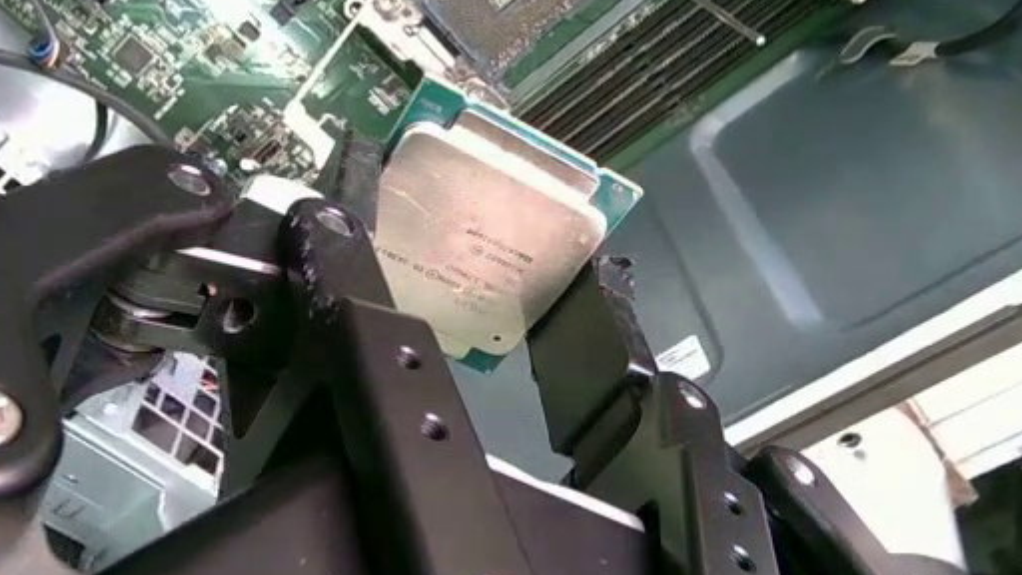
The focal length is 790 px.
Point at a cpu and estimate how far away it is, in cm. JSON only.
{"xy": [486, 246], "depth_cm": 14.7}
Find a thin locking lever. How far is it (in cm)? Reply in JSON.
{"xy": [705, 6], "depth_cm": 28.0}
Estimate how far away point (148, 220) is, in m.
0.09
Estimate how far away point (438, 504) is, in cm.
7.0
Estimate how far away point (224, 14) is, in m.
0.29
